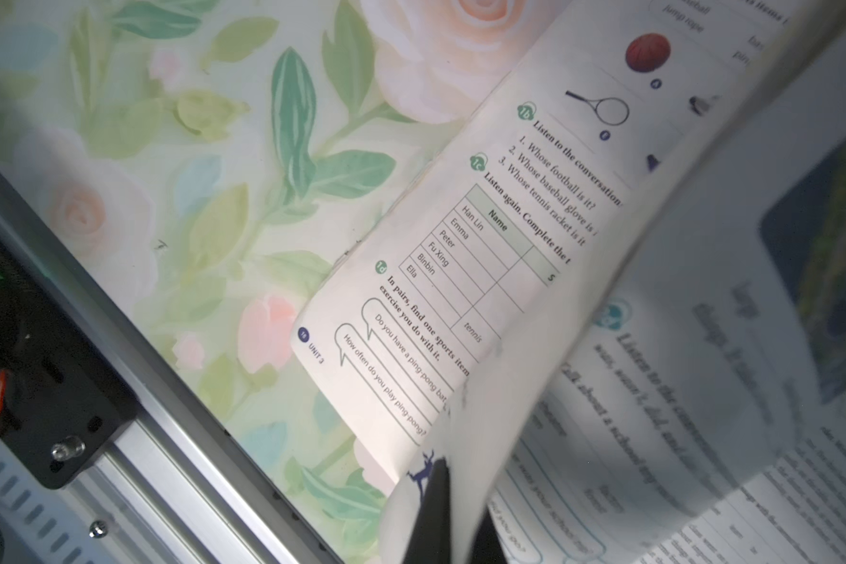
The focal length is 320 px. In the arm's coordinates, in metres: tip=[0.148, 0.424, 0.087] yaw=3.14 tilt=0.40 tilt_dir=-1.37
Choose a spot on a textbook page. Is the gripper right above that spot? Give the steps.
Textbook page: at (636, 61)
Spot straight below the gripper: (454, 384)
Error right in the image ~ 0.079 m
Error up in the image ~ 0.138 m
Image right, in the arm's axes = (cos(yaw), sin(yaw)) = (cos(3.14), sin(3.14)) = (-1.000, 0.002)
Image up, in the arm's axes = (-sin(yaw), cos(yaw)) = (-0.002, -1.000)
Move = error right * image right + error up * image up = 0.079 * (-1.000, 0.002) + 0.138 * (-0.002, -1.000) = (-0.079, -0.138) m
New position = tip + move = (0.148, 0.424) + (-0.079, -0.138) = (0.069, 0.286) m
Length of the move = sqrt((-0.079)**2 + (-0.138)**2) = 0.159 m
Lined up (within 0.02 m)? 0.159 >= 0.02, so no
